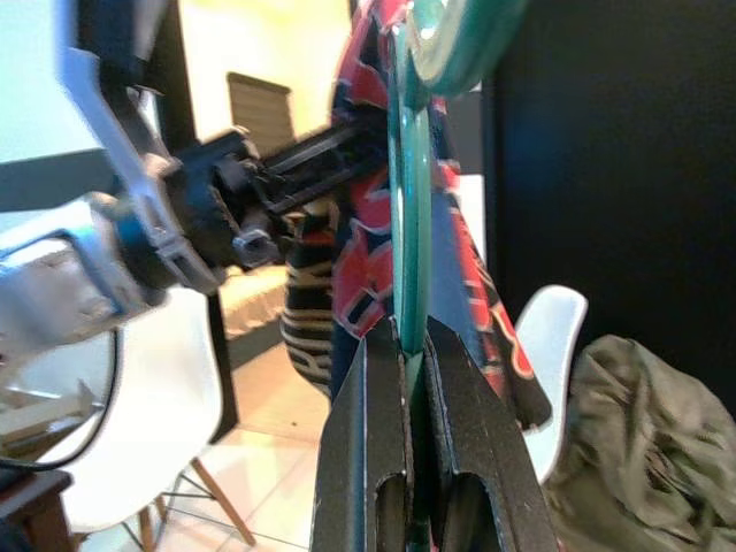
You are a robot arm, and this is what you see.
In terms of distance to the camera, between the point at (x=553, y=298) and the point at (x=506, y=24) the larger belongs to the point at (x=553, y=298).
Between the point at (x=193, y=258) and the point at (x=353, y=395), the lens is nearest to the point at (x=353, y=395).
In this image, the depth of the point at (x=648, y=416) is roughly 939 mm.
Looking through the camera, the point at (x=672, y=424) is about 937 mm away.
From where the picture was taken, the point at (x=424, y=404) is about 81 mm away.
